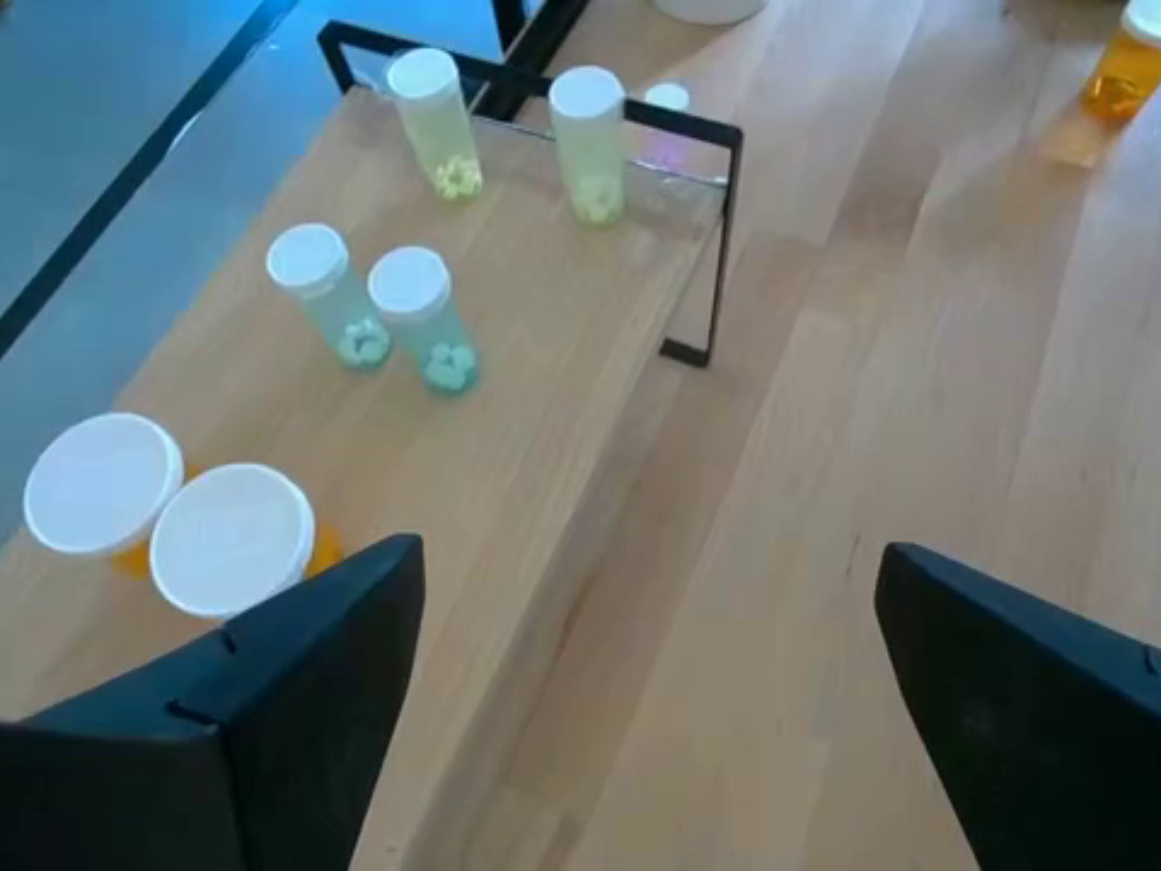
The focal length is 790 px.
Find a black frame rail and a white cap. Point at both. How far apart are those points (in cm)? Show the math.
Black frame rail: at (509, 81), depth: about 34.0 cm
White cap: at (105, 480), depth: about 23.4 cm
Difference in the image plane: about 20.2 cm
Depth difference = 34.0 - 23.4 = 10.6 cm
Distance = sqrt(difference in the image plane^2 + depth difference^2) = sqrt(20.2^2 + 10.6^2) = 22.8 cm
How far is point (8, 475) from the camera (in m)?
1.435
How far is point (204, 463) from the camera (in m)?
0.305
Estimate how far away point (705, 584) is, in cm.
41.7
